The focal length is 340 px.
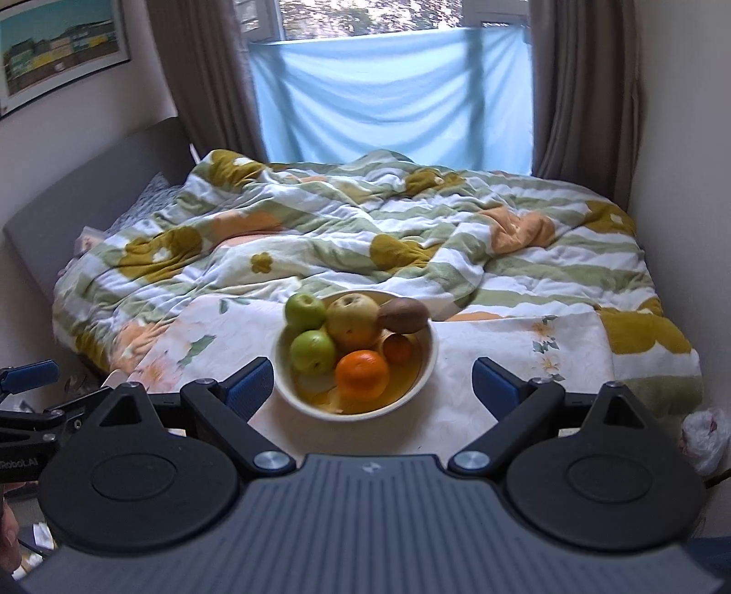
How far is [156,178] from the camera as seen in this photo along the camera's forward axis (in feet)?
4.215

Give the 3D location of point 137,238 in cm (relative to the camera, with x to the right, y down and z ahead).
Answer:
(-77.9, -14.8, 94.5)

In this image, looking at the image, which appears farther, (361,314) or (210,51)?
(210,51)

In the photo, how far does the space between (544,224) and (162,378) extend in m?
0.917

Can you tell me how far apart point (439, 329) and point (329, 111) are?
4.354ft

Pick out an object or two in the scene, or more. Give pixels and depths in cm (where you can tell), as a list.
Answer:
- yellowish apple [352,320]: 37.3 cm
- cream bowl [427,361]: 35.5 cm
- kiwi [404,315]: 36.4 cm
- rumpled flowered quilt [411,237]

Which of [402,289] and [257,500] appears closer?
[257,500]

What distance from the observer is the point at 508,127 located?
49.49 inches

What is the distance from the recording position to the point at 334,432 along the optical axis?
0.328m

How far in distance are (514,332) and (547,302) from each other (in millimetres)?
274

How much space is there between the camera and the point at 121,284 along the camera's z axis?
2.755ft

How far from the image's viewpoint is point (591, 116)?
37.79 inches

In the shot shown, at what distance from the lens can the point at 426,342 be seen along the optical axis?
0.376m

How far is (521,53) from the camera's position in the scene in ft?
3.380

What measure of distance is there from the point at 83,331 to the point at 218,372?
791 mm

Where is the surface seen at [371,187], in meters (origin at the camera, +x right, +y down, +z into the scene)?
(0.006, -0.318, 1.102)

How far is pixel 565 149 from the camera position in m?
1.082

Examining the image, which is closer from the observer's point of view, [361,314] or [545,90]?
[361,314]
